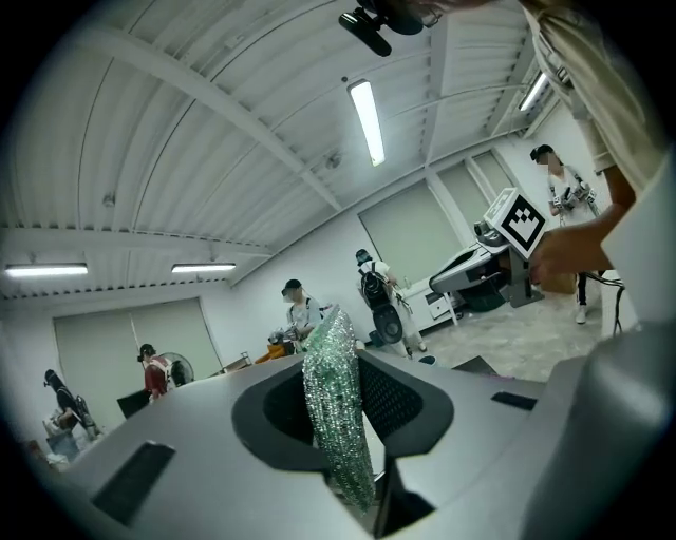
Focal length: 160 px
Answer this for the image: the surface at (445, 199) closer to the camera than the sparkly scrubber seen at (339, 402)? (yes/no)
no
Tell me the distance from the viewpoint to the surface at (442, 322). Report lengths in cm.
236.9 centimeters
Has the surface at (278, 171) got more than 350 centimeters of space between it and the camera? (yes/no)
no
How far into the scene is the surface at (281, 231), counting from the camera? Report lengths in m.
3.205 meters
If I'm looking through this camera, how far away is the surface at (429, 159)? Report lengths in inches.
89.9 inches
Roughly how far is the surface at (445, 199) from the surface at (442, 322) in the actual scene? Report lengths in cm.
224.3 centimeters
